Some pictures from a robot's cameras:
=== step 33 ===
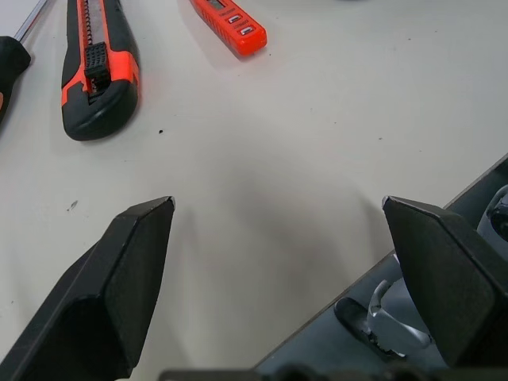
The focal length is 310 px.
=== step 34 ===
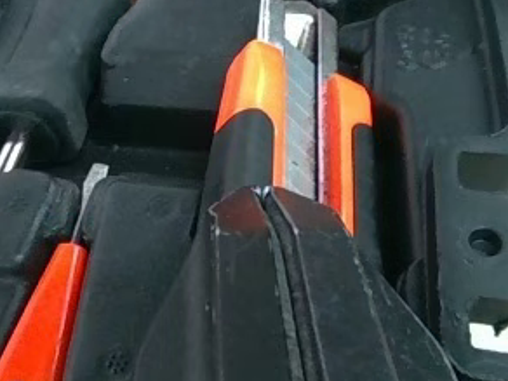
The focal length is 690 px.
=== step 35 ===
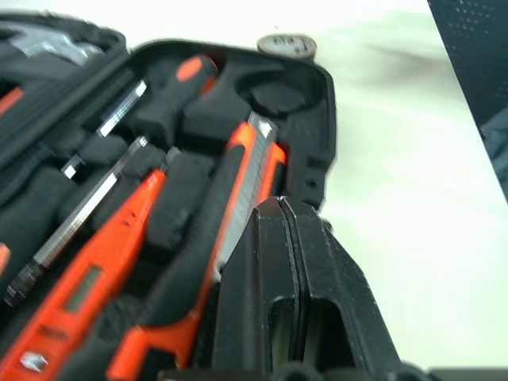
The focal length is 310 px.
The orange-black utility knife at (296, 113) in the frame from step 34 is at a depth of 12.3 centimeters.
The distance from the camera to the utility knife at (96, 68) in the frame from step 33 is 14.6 centimeters.
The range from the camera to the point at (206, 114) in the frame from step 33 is 14.7 centimeters.
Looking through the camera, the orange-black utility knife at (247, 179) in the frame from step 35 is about 13.9 centimeters away.
